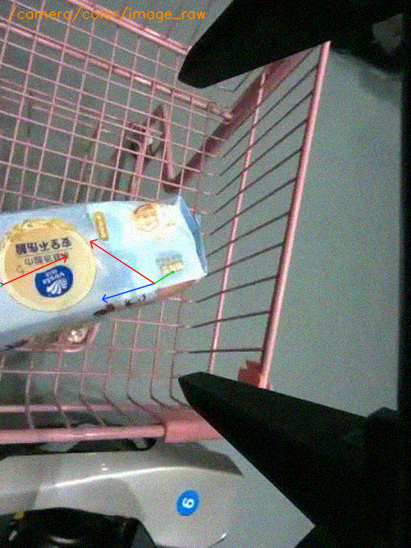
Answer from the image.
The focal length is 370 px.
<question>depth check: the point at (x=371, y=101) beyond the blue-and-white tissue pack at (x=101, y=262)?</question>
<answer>yes</answer>
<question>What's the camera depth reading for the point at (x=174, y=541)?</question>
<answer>29.3 in</answer>
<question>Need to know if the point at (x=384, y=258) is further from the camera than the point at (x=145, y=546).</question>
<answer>yes</answer>
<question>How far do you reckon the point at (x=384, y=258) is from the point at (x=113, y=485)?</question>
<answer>49.4 in</answer>
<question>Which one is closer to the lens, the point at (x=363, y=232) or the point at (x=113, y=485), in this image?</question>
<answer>the point at (x=113, y=485)</answer>
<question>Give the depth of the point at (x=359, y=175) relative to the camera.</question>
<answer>56.4 in</answer>
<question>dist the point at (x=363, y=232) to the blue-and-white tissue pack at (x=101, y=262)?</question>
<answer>53.9 in</answer>
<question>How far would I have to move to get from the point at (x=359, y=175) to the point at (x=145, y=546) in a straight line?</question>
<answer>53.7 in</answer>
